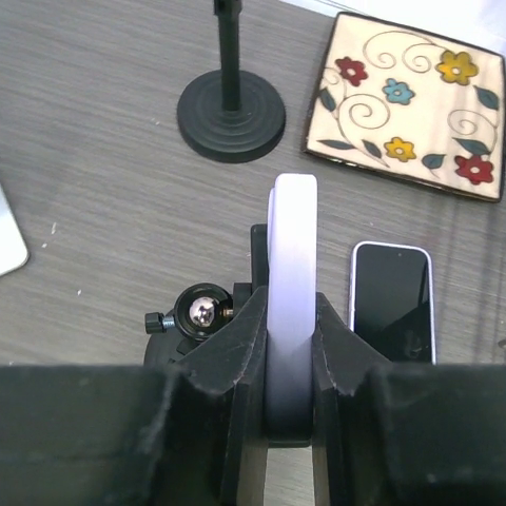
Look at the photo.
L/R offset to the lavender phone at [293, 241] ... 0.2 centimetres to the right.
